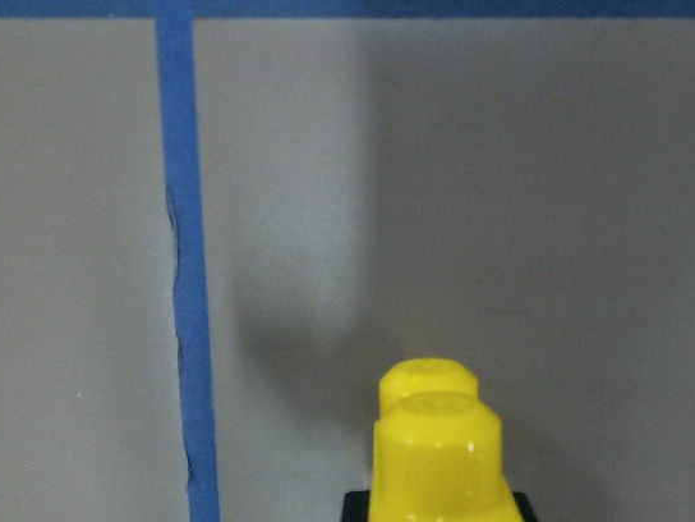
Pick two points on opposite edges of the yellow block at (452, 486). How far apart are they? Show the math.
Actual span ≈ 3.1 cm
Edges: (372, 486), (507, 486)
Span in pixels = 507 - 372 = 135 px
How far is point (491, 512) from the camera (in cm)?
12.7
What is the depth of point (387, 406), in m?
0.160
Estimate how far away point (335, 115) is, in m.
0.164
